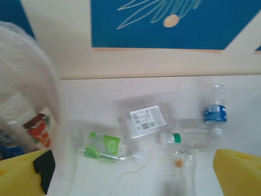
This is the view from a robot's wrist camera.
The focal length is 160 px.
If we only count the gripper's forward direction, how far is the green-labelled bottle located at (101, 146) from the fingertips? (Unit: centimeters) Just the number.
21.1
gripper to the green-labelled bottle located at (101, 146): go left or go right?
left
